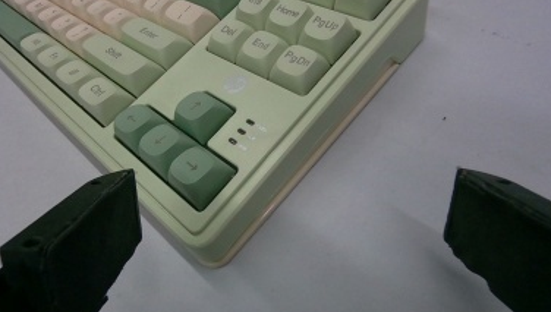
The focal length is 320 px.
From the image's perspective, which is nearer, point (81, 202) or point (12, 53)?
point (81, 202)

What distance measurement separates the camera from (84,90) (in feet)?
0.46

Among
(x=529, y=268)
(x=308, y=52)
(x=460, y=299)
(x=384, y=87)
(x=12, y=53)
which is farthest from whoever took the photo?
(x=12, y=53)

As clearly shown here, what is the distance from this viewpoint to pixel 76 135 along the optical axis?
13.4cm

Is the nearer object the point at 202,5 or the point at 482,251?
the point at 482,251

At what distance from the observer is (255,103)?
0.405ft

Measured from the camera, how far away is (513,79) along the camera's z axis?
143 mm

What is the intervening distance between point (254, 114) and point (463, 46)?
11.3 centimetres

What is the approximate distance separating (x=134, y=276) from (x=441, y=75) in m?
0.16

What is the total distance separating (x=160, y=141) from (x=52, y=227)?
2.29 inches

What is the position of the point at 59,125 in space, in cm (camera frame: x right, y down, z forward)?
(-11.6, -1.7, 16.5)

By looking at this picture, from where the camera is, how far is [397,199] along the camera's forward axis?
12.1 cm

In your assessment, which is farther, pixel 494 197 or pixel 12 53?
pixel 12 53

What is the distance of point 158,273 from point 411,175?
0.341ft

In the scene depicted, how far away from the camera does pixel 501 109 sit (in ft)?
0.45

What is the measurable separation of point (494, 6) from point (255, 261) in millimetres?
176

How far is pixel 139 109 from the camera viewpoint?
4.95 inches

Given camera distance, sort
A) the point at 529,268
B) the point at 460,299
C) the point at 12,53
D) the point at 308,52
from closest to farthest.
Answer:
the point at 529,268 → the point at 460,299 → the point at 308,52 → the point at 12,53

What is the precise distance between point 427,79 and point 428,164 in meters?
0.05

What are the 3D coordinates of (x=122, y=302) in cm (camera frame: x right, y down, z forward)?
(-5.7, 5.4, 11.5)

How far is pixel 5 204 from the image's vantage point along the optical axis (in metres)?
0.14

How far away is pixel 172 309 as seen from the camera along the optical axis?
0.11m

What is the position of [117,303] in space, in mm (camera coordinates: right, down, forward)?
(-58, 55, 115)
